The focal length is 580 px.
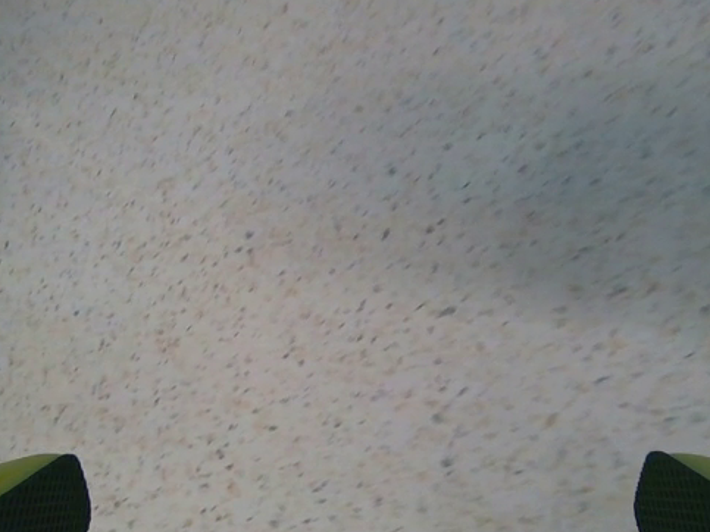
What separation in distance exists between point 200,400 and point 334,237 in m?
0.100

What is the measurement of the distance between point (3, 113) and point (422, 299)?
0.327 m

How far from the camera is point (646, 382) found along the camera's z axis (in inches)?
8.32

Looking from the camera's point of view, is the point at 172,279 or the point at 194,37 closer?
the point at 172,279

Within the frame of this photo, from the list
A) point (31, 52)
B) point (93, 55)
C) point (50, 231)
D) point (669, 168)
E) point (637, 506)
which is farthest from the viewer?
point (31, 52)

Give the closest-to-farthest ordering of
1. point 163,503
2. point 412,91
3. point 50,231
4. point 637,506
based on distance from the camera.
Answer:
point 637,506 < point 163,503 < point 412,91 < point 50,231

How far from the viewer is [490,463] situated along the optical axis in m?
0.220

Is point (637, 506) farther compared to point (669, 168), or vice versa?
point (669, 168)

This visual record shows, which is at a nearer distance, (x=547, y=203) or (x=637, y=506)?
(x=637, y=506)

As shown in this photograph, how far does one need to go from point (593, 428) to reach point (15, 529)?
193 mm

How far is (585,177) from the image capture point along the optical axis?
0.798 ft

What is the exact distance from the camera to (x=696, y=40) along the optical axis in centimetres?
24.5

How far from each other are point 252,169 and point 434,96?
0.331 ft

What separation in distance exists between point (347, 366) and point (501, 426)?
69 millimetres

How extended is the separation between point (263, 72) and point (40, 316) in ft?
0.610

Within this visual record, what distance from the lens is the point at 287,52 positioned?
0.321m

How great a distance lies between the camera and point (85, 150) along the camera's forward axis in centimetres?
35.1

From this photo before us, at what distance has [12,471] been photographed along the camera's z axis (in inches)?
3.23

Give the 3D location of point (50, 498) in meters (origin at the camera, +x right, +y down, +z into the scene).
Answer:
(-0.044, 0.034, 0.083)

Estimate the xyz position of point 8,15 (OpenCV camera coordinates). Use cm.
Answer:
(-26.0, -18.8, 42.7)

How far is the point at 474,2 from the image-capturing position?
0.290 m

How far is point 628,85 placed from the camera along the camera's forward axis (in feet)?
0.818

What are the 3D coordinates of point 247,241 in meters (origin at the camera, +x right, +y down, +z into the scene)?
(-0.054, -0.012, 0.290)
